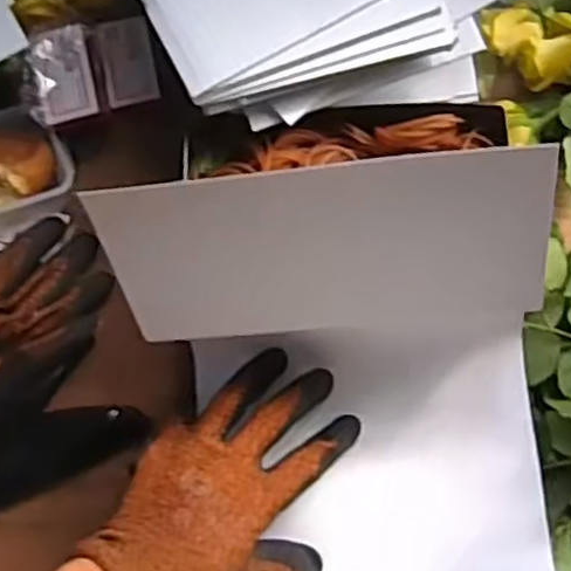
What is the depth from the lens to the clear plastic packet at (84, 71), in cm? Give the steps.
Edges: (26, 85), (155, 53)
True size across the view ≈ 9.7 cm
Apparent size = √((155 - 26)² + (85 - 53)²) = 133 px
Focal length ≈ 800 px
Distance = focal length · true size / apparent size = 800 · 9.7 / 133 = 58.3 cm
